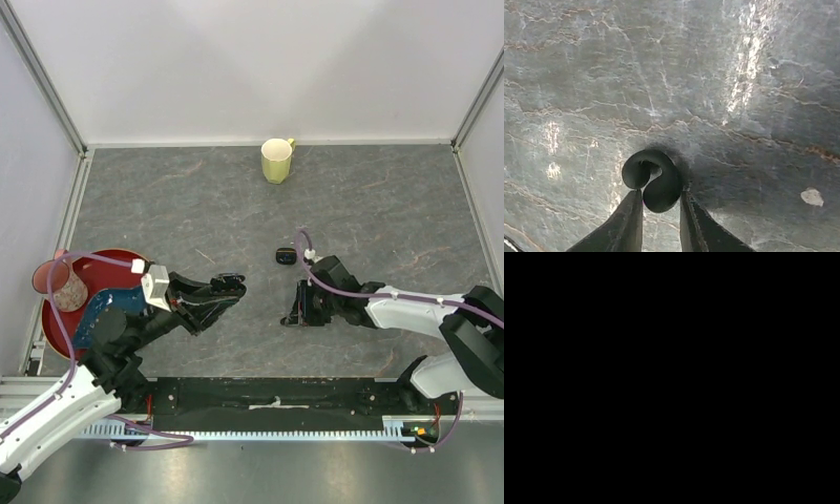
Prompt: Tell me the along-axis distance from the gripper's tips to the earbud at (652, 180). Measure in cm.
Response: 1 centimeter

